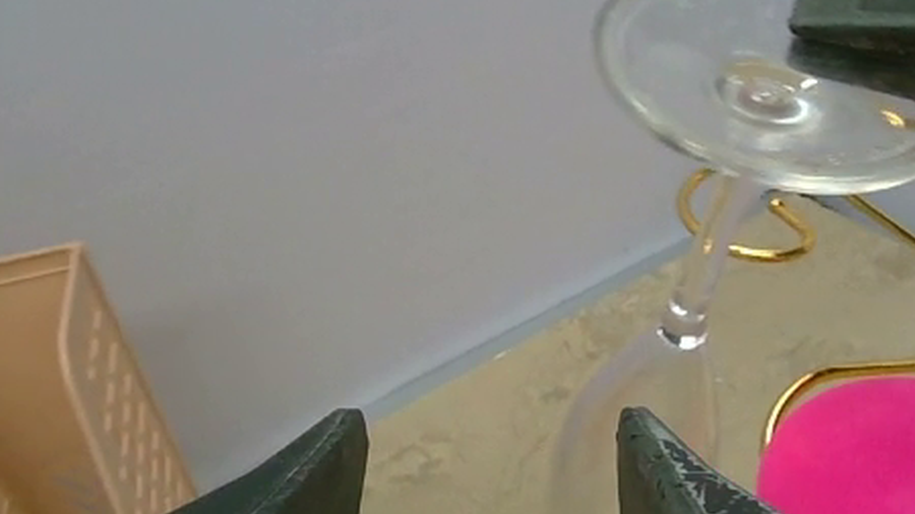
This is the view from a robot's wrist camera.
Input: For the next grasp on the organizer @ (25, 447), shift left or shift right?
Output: Relative to my fingers, the organizer @ (25, 447) is on my left.
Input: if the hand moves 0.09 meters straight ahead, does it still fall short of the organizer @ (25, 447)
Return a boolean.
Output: true
